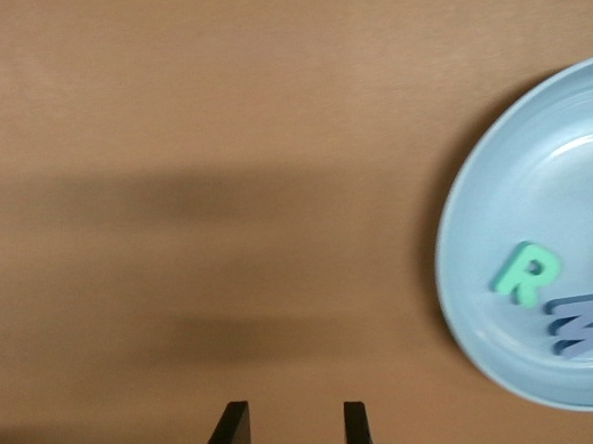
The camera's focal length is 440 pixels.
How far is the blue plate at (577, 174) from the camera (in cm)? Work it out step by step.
Actual size ≈ 18.5 cm
Edges: (562, 72), (562, 406)
Size in pixels = 406 - 72 = 334 px
Distance from the camera = focal length × actual size / size in pixels = 440 × 18.5 / 334 = 24.4 cm
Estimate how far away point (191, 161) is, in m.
0.244
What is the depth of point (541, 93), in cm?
20.9
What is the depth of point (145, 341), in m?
0.278
